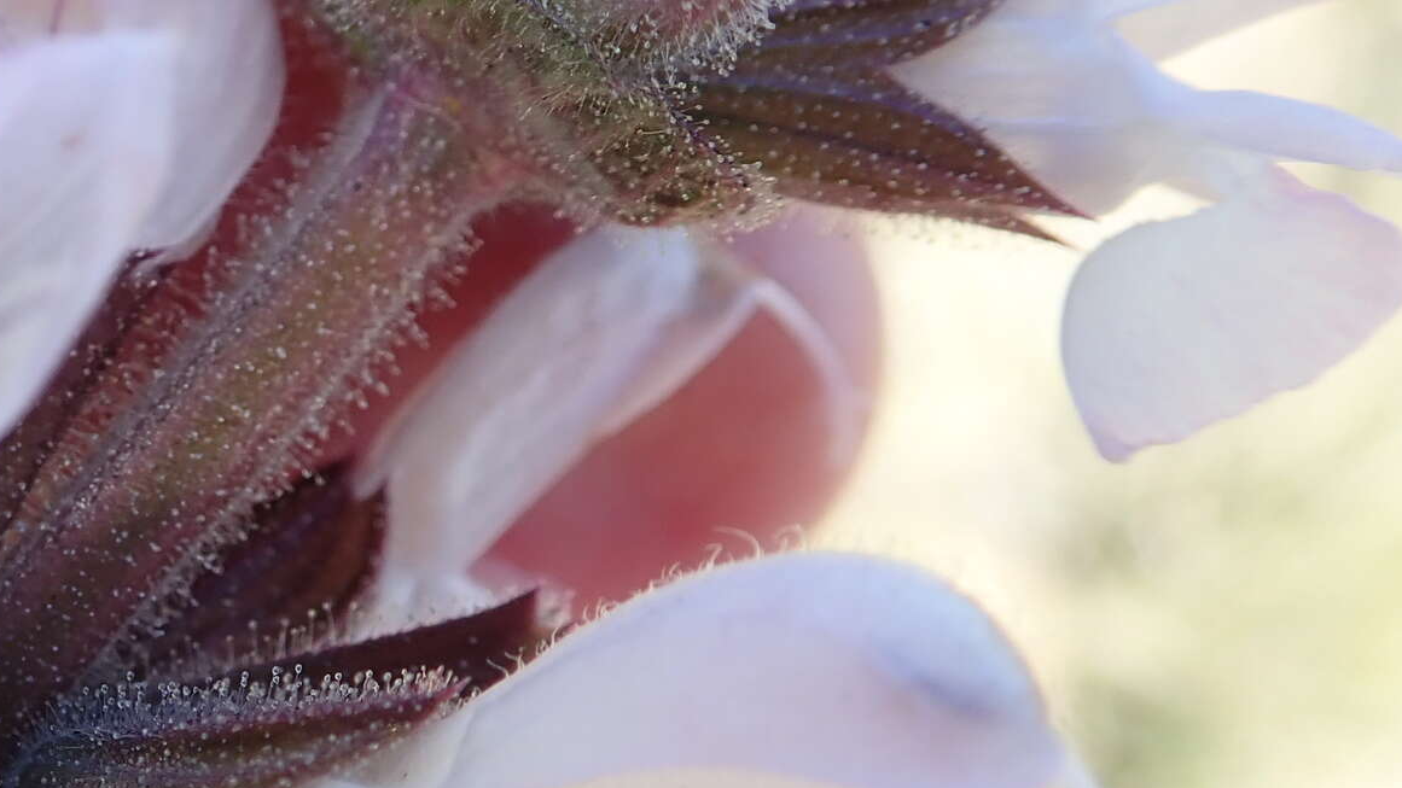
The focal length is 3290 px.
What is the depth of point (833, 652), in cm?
7.3
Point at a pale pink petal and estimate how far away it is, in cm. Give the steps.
Location: (765, 717)
Edge pixels: (458, 746), (1036, 692)
Apparent size = √((1036 − 458)² + (746 − 692)²) = 581 px
True size ≈ 1.3 cm
Distance from the camera = focal length × true size ÷ apparent size = 3290 × 1.3 ÷ 581 = 7.4 cm
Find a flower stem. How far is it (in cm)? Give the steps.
Location: (240, 387)
Edge pixels: (3, 684), (448, 126)
Apparent size = √((448 − 3)² + (684 − 126)²) = 714 px
True size ≈ 1.8 cm
Distance from the camera = focal length × true size ÷ apparent size = 3290 × 1.8 ÷ 714 = 8.3 cm
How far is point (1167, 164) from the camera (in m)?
0.081
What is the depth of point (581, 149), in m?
0.080
